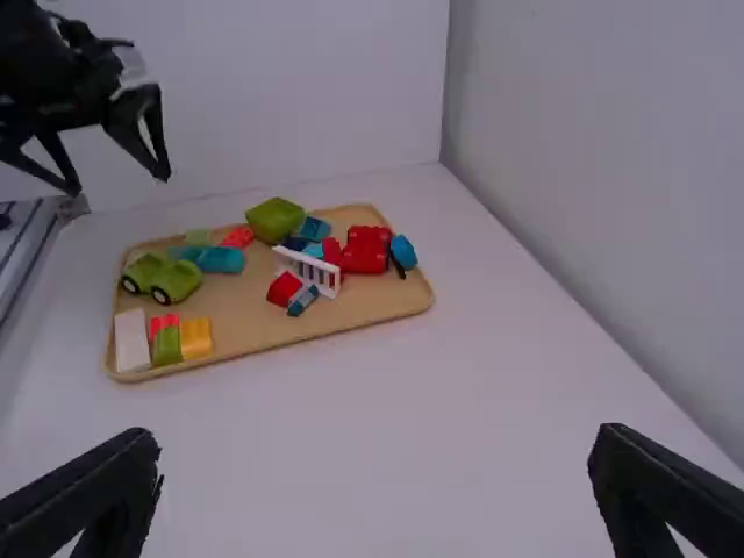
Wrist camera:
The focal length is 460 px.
The distance from the camera to the small yellow block is 0.489 metres.
The breadth of the small yellow block is about 0.032 metres.
